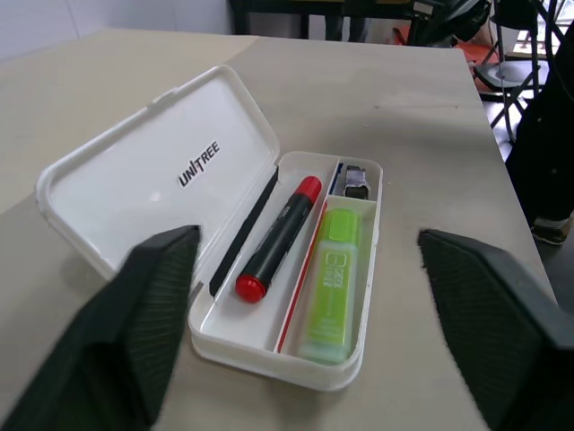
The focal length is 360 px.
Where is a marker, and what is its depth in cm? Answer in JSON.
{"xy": [279, 237], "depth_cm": 22.7}
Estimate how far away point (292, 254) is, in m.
0.232
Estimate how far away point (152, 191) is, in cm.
18.1
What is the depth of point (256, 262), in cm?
20.7
